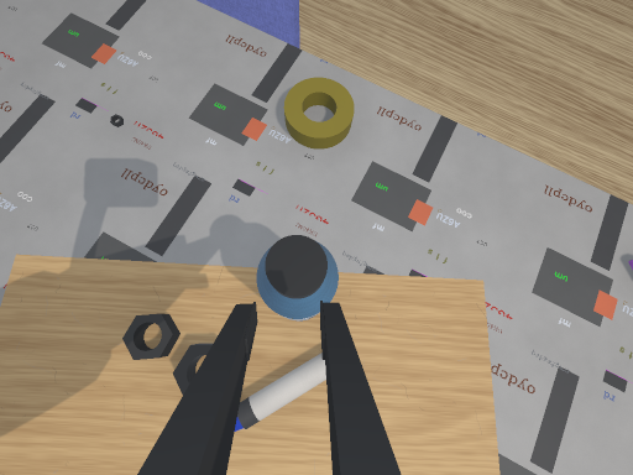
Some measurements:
What's the 3D distance the nut at pixel (139,337) to the marker at pixel (281,392)? I need it in cm. Roughly is fine. Digits only. -> 12
Could you figure out which of the bottle at pixel (297,277) and the nut at pixel (139,337) is farther away? -> nut
From the camera, how far is the marker at pixel (281,392)? I need it in cm. Roughly is fine. Digits only. -> 24
Is the spot at pixel (539,94) nearer the camera than the spot at pixel (113,64), or is it the reverse? -> spot at pixel (113,64)
Say which is nearer to the lens: the spot at pixel (325,41) or the spot at pixel (124,186). -> spot at pixel (124,186)
What's the depth to the spot at pixel (100,207)? I need it in cm. Roughly is fine. Digits only. -> 29
